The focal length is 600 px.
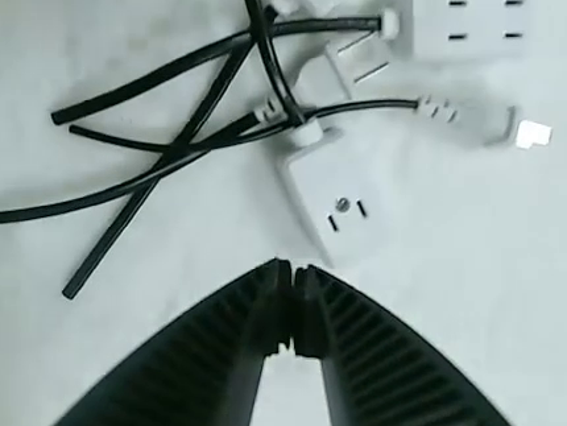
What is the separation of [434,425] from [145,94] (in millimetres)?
176

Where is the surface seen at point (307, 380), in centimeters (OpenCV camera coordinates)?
(1.1, 7.2, 26.0)

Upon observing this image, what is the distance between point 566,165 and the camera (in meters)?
0.26

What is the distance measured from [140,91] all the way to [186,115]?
0.02m

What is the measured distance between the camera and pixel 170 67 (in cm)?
21.5

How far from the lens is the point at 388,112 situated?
241 mm

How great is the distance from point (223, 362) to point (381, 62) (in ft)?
0.56

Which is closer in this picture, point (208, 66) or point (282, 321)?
point (282, 321)

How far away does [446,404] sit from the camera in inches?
3.43

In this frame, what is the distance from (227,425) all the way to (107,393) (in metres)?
0.02

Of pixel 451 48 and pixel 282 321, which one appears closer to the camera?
pixel 282 321

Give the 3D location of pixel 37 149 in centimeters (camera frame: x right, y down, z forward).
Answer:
(-9.0, -2.3, 22.4)

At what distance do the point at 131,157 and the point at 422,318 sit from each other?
5.57 inches

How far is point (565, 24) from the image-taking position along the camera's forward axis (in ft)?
0.81

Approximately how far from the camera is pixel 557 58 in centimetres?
25.1

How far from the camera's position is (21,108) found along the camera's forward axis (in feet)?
0.72

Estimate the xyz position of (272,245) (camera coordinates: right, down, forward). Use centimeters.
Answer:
(-0.5, 1.3, 24.5)

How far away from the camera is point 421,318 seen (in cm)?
26.4

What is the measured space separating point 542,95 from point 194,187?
0.15 m

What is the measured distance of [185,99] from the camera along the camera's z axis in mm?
228
